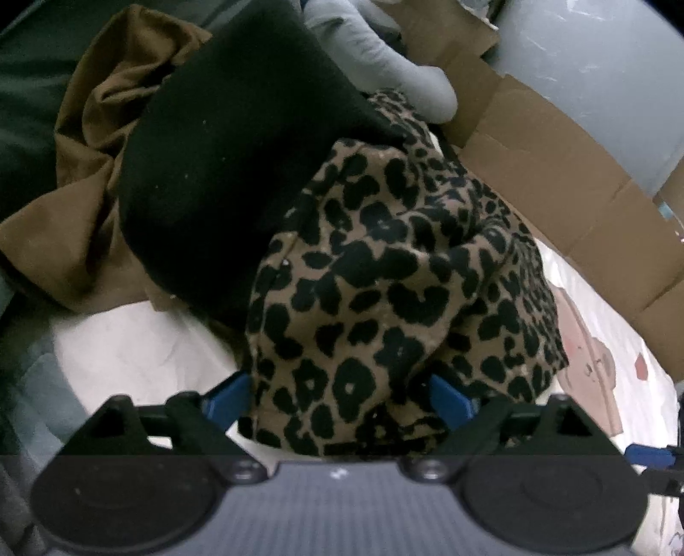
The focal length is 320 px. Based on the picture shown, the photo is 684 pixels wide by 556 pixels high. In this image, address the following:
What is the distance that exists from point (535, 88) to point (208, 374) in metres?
0.617

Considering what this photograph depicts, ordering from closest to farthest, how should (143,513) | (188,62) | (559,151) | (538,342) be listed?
(143,513)
(188,62)
(538,342)
(559,151)

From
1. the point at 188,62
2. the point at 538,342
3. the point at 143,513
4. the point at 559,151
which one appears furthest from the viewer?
the point at 559,151

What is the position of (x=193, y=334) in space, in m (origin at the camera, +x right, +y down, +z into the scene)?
(-0.103, 0.025, 0.205)

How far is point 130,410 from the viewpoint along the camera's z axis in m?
0.076

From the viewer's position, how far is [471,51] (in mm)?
391

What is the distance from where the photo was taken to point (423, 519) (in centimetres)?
4.3

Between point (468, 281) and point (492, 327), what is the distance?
4.5 centimetres

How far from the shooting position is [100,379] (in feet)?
0.535

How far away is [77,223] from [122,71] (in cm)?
15.6

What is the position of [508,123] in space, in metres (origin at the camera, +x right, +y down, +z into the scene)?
(0.294, -0.306, 0.444)

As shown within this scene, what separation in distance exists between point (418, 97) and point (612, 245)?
442 millimetres

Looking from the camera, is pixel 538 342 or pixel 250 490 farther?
pixel 538 342

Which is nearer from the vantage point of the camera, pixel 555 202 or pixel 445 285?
pixel 445 285

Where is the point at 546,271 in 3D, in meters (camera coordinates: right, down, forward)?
(0.304, -0.039, 0.404)

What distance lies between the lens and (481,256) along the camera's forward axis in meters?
0.140

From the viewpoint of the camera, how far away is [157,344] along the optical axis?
7.53 inches

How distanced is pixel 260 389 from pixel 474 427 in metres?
0.094

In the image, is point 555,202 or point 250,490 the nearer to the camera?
point 250,490

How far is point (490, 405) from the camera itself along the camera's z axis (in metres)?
0.085

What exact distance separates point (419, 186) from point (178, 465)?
0.573 feet

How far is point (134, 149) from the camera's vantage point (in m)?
0.126

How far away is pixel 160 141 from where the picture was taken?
12.7 centimetres
